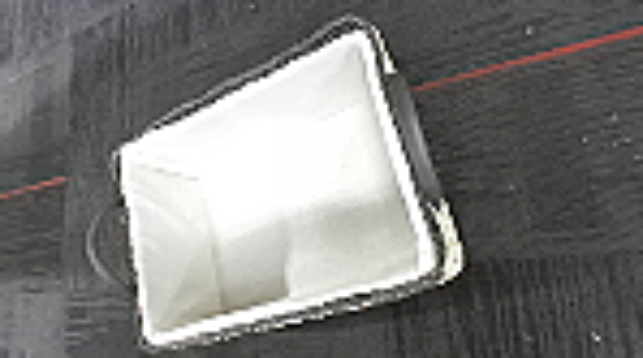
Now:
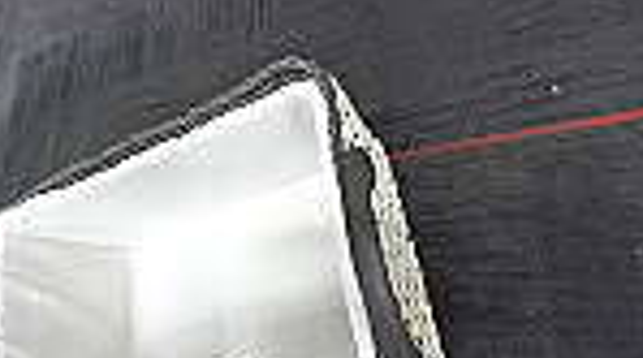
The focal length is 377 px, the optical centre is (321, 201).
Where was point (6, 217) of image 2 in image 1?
[129, 149]
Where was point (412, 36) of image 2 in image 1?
out of view
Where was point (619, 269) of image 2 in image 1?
[571, 153]
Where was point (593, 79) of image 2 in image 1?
[557, 21]
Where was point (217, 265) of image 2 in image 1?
[278, 183]
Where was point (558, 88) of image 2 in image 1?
[532, 29]
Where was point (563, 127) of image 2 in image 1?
[535, 58]
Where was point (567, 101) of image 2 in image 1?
[538, 38]
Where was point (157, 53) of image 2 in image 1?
[203, 21]
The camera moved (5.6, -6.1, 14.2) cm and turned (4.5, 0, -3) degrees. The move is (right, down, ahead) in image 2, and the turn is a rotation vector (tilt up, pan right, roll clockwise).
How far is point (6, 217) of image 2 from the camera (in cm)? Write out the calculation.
In image 1: (129, 149)
Lens distortion: small
Without the rotation = (129, 149) rotated by (-4.5, 0, 3) degrees = (133, 169)
Disparity in x = 133 − 6 = 127 px
Pixels from centre = 133 − 321 = -188 px
Depth = (focal length × move right − pixels from centre × move ahead) / disparity = (377 × 5.6 − (-188) × 14.2) / 127 = (2111.2 − (-2669.6)) / 127 = 4780.8 / 127 = 37.6 cm
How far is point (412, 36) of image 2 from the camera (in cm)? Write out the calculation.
In image 1: out of view, so can't triangulate
Depth ≈ 42.7 cm
